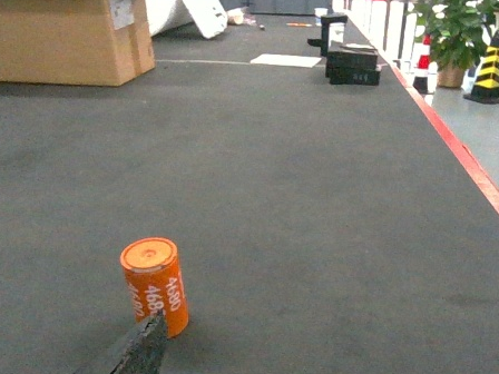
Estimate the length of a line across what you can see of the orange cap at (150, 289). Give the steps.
Physical span ≈ 4.2 cm
Edge pixels: (130, 293), (183, 283)
Span in the image = √((183 - 130)² + (293 - 283)²) = 54 px
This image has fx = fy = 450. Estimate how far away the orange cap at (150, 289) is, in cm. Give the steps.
Distance = focal length · physical span / span in the image = 450 · 4.2 / 54 = 35.0 cm
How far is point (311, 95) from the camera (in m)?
1.118
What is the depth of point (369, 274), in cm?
48.3
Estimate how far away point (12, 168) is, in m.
0.703
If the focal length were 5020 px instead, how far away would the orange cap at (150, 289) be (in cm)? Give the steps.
Distance = focal length · physical span / span in the image = 5020 · 4.2 / 54 = 390.4 cm
